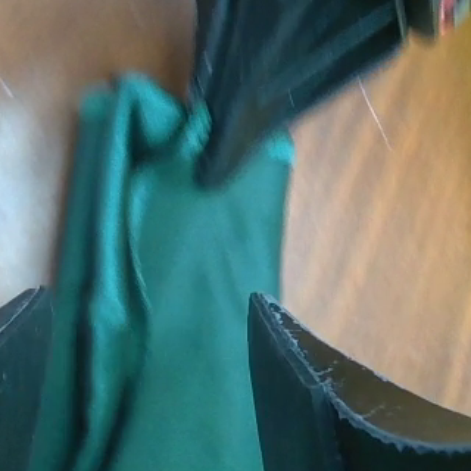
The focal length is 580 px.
Determine the left-right offset of the cloth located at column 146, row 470 from the fingertips.

0.1 inches left.

